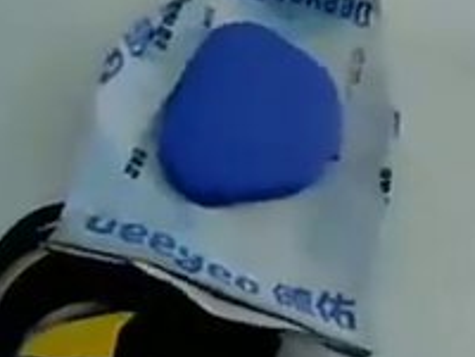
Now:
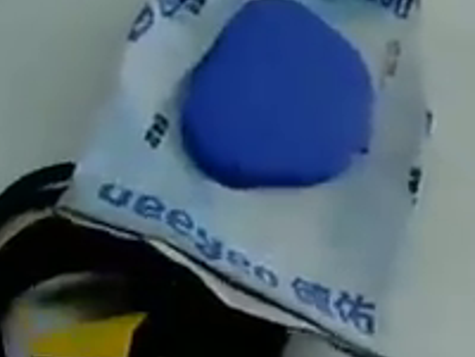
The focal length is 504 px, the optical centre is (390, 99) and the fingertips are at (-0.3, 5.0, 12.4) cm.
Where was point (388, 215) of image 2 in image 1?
[362, 216]
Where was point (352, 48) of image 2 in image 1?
[316, 63]
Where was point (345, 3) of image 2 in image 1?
[305, 20]
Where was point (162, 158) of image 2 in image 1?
[143, 187]
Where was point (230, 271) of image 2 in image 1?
[211, 282]
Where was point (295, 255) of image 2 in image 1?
[275, 263]
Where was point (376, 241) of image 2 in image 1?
[352, 242]
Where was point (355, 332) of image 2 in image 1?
[336, 328]
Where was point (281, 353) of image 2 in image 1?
out of view
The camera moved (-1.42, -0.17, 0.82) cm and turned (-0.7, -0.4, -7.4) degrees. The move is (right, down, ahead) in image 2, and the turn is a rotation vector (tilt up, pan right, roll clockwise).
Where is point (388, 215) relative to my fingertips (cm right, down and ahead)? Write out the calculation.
Match in image 1: (362, 216)
Lens distortion: small
Corrected for the turn = (362, 216) rotated by (0.7, 0.4, 7.4) degrees = (351, 205)
Shift in x = 351 − 388 = -37 px
Pixels from centre = 351 − 390 = -39 px
Depth = (focal length × move right − pixels from centre × move ahead) / shift = (504 × (-1.42) − (-39) × 0.82) / (-37) = (-715.68 − (-31.98)) / (-37) = -683.7 / (-37) = 18.5 cm
Right of the camera = (x − centre x) × depth / focal length = (388 − 390) × 18.5 / 504 = -0.1 cm
Down from the camera = (y − centre y) × depth / focal length = (215 − 99) × 18.5 / 504 = 4.3 cm
Offset = (right, down, depth) − fingertips = (-0.1, 4.3, 18.5) − (-0.3, 5.0, 12.4) = (0.2, -0.7, 6.1) cm
Would the fingertips close on that exact spot? no
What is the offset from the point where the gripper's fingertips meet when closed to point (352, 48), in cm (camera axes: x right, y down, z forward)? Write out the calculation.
Match in image 1: (316, 63)
Lens distortion: small
Corrected for the turn = (316, 63) rotated by (0.7, 0.4, 7.4) degrees = (325, 48)
Shift in x = 325 − 352 = -27 px
Pixels from centre = 325 − 390 = -65 px
Depth = (focal length × move right − pixels from centre × move ahead) / shift = (504 × (-1.42) − (-65) × 0.82) / (-27) = (-715.68 − (-53.3)) / (-27) = -662.38 / (-27) = 24.5 cm
Right of the camera = (x − centre x) × depth / focal length = (352 − 390) × 24.5 / 504 = -1.8 cm
Down from the camera = (y − centre y) × depth / focal length = (48 − 99) × 24.5 / 504 = -2.5 cm
Offset = (right, down, depth) − fingertips = (-1.8, -2.5, 24.5) − (-0.3, 5.0, 12.4) = (-1.5, -7.5, 12.1) cm
Would the fingertips close on that exact spot? no
